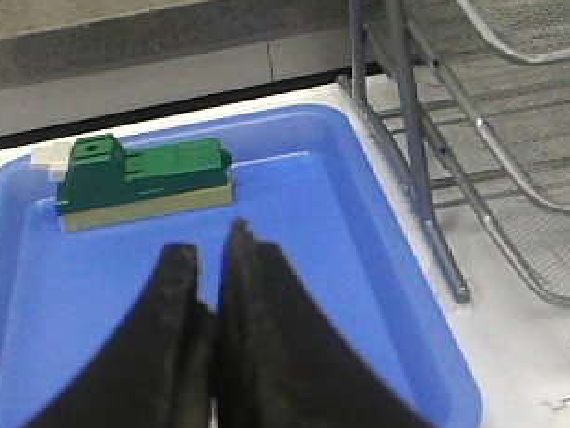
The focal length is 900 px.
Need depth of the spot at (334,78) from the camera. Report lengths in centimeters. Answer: 75.4
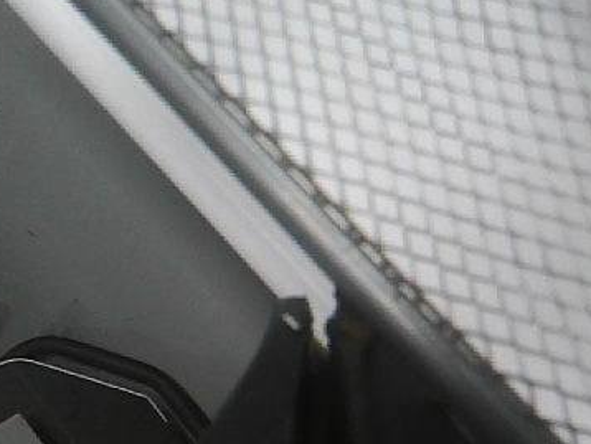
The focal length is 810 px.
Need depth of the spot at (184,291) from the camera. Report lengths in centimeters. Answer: 92.9
